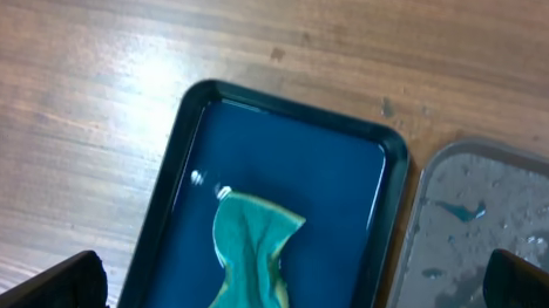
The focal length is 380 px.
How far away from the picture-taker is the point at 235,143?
0.340 metres

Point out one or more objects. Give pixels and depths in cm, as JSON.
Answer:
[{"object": "narrow glossy blue tray", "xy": [354, 219], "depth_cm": 33.0}, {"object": "crumpled teal sponge cloth", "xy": [251, 269], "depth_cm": 30.3}]

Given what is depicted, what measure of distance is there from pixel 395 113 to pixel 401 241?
0.374ft

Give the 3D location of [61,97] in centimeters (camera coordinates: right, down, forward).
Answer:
(-19.4, -5.2, 35.6)

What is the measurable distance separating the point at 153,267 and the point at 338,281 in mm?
158

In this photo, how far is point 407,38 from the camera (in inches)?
13.51

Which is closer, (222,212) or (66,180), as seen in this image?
(222,212)

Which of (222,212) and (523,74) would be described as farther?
(523,74)

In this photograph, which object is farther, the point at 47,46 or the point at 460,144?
the point at 47,46

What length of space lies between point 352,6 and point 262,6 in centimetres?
8.5

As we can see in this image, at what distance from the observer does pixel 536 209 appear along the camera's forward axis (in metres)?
0.321

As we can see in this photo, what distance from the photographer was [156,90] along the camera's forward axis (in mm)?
351

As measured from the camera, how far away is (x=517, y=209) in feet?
1.057

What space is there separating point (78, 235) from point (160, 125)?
11.9cm

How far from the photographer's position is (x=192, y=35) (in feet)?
1.162

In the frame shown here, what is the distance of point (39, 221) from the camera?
34.7cm

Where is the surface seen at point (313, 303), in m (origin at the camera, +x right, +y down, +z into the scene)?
(0.034, 0.127, 0.327)

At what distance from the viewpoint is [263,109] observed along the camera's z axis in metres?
0.339
